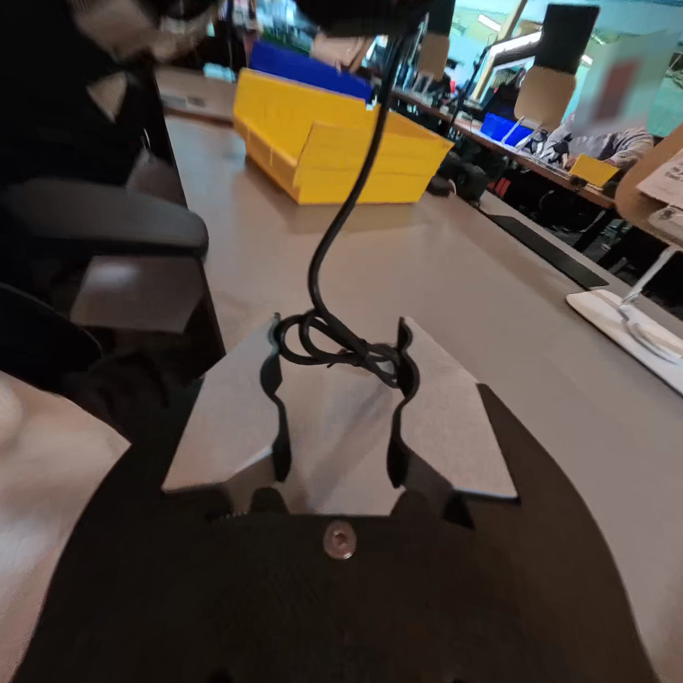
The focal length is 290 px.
So how far away from us is pixel x=620, y=239 in this picture (feet)? Answer in JSON. Answer: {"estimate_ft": 5.2}
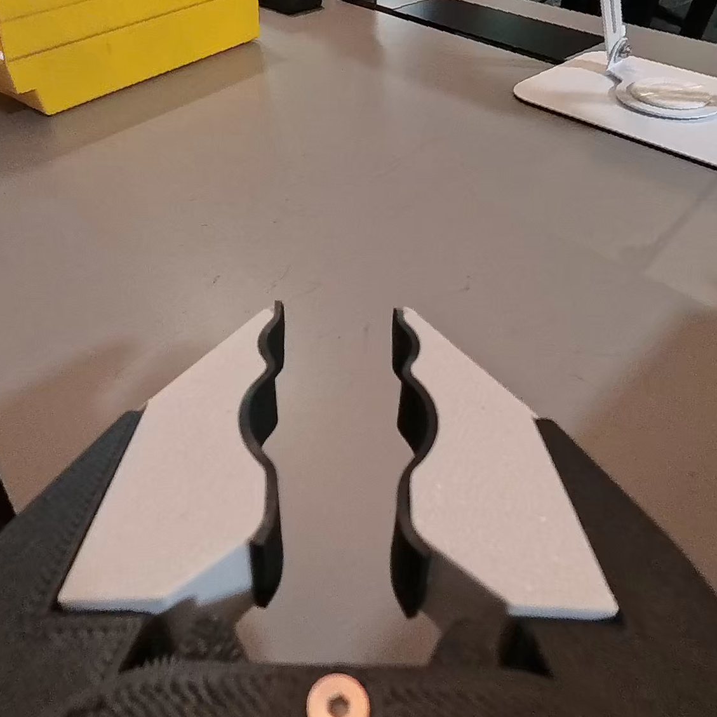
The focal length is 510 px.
So how far away from us is pixel x=579, y=44 in this picture (feet)? Answer in JSON. Answer: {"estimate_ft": 1.9}
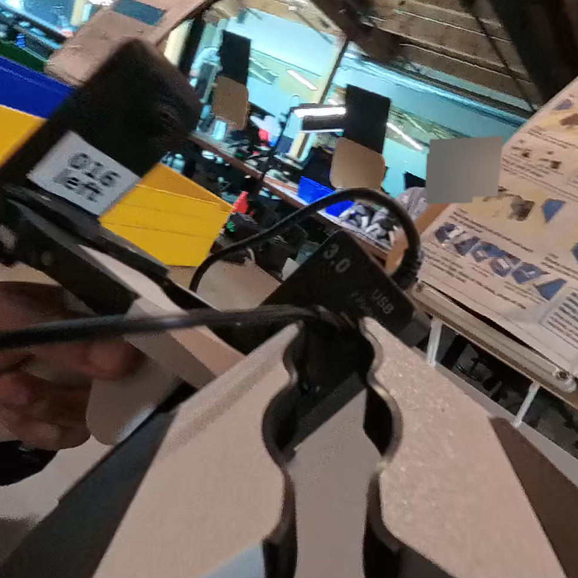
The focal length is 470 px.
So how far away from us is pixel x=340, y=281 in this picture (feet)? Answer in JSON. Answer: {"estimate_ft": 0.5}
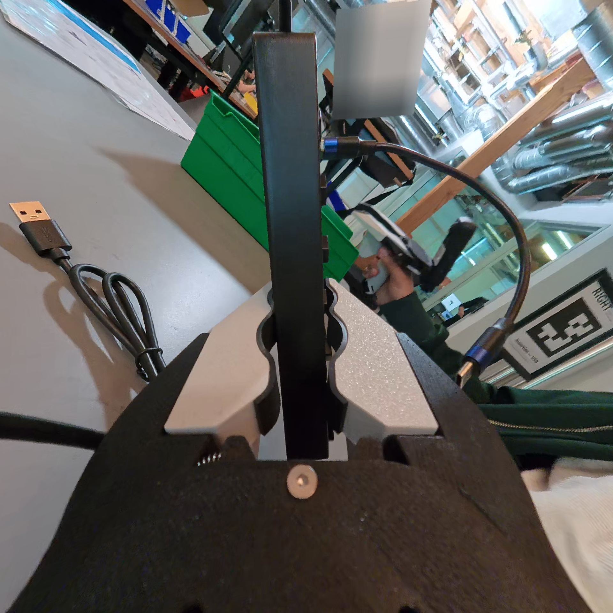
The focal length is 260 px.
So how far away from us is pixel x=259, y=149 in this picture (feet)? Answer in JSON. Answer: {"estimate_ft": 1.1}
